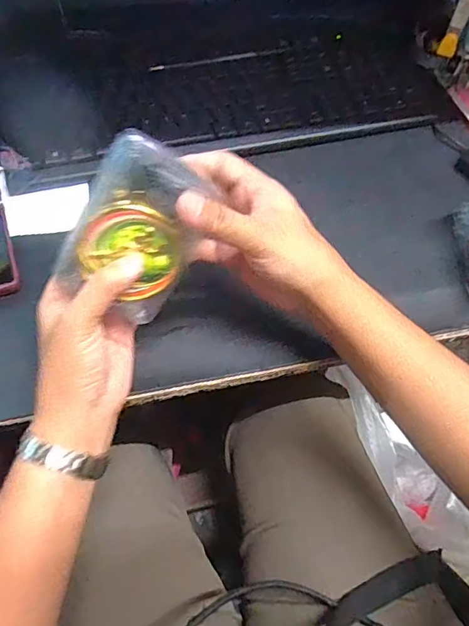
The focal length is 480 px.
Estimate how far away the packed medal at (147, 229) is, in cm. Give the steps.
Edges: (151, 136), (75, 288)
Physical size: about 10.9 cm
Apparent size = sqrt((151 - 75)^2 + (288 - 136)^2) = 170 px
Distance from the camera = focal length * physical size / apparent size = 480 * 10.9 / 170 = 30.8 cm
